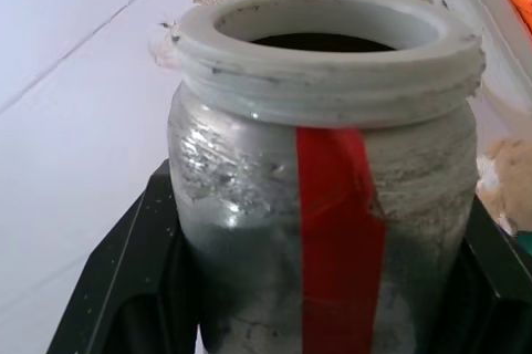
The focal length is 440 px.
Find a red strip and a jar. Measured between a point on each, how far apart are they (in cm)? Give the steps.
Red strip: at (342, 233), depth ≈ 5.6 cm
Jar: at (384, 65), depth ≈ 5.2 cm
Difference in the image plane ≈ 2.2 cm
Depth difference = 5.6 - 5.2 = 0.4 cm
Total distance = √(difference in the image plane² + depth difference²) = √(2.2² + 0.4²) = 2.2 cm
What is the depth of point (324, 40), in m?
0.073
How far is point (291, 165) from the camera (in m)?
0.055
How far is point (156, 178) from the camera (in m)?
0.077
